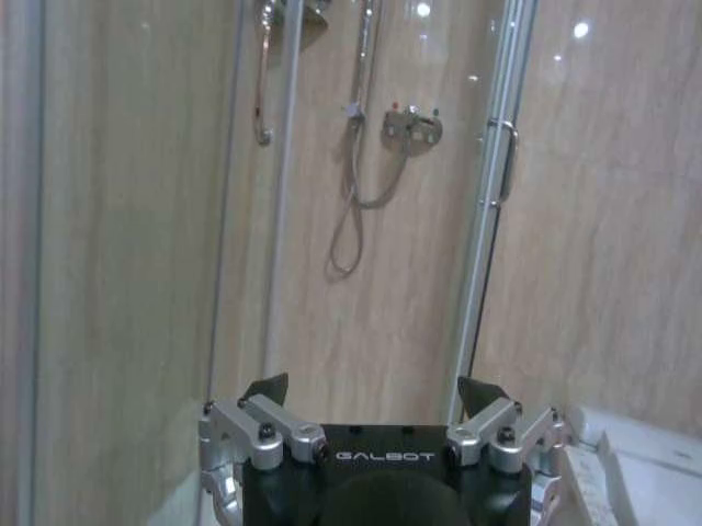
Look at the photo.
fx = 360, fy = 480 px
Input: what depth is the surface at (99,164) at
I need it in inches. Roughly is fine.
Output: 28 inches.
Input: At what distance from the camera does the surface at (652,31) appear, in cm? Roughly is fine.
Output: 115 centimetres.
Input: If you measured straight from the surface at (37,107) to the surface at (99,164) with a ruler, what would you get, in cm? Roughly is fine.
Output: 12 centimetres.
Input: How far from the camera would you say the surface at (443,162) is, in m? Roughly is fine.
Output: 1.30 metres.
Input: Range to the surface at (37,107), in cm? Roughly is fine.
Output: 61 centimetres.
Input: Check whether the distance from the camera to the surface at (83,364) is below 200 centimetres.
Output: Yes.
